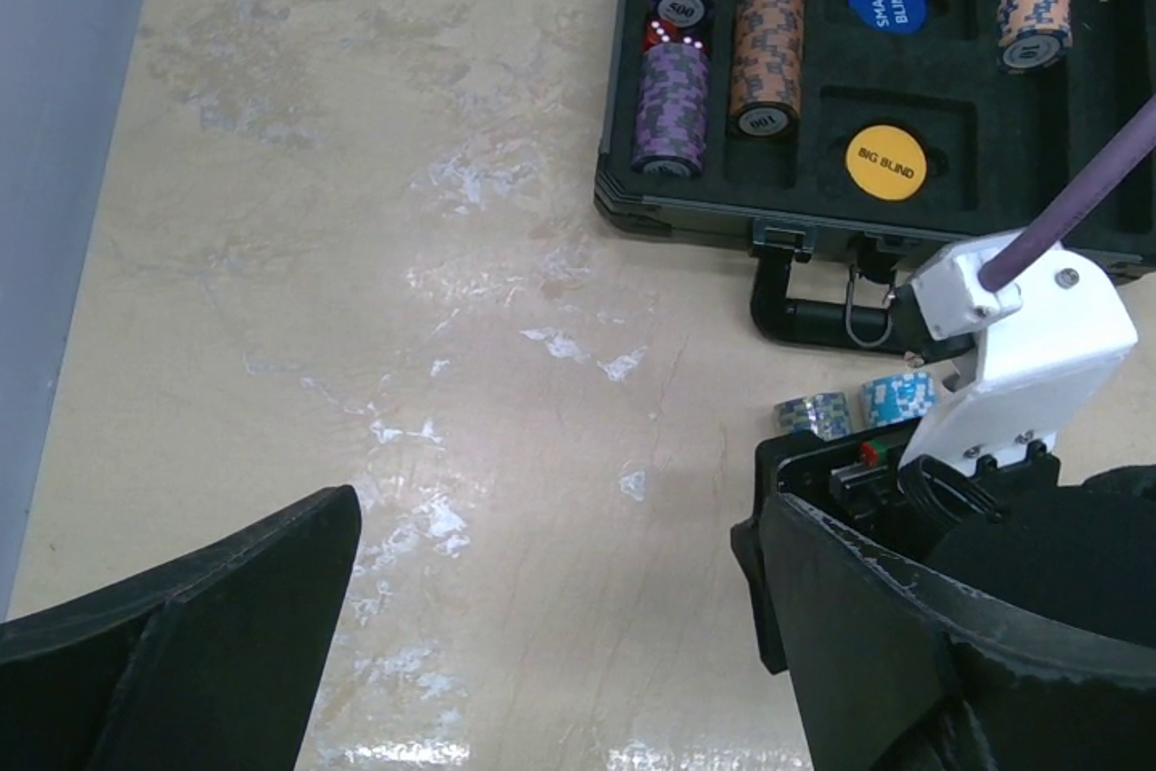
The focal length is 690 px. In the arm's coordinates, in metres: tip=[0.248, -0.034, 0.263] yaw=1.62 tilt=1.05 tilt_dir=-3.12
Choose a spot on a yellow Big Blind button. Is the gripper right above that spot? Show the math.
Yellow Big Blind button: pixel (883, 156)
Where the gripper would land: (560, 523)
Offset right in the picture ≈ 0.187 m
Offset up in the picture ≈ 0.211 m
Picture right, in the arm's axes = (cos(yaw), sin(yaw)) = (cos(1.62), sin(1.62)) = (-0.049, 0.999)
Picture up, in the arm's axes = (-sin(yaw), cos(yaw)) = (-0.999, -0.049)
Move = offset right × picture right + offset up × picture up = 0.187 × (-0.049, 0.999) + 0.211 × (-0.999, -0.049) = (-0.220, 0.176) m
Target = tip + move = (0.248, -0.034) + (-0.220, 0.176) = (0.028, 0.142) m
Length of the move = √((-0.220)² + 0.176²) = 0.282 m
Lined up (within 0.02 m)? 0.282 ≥ 0.02, so no
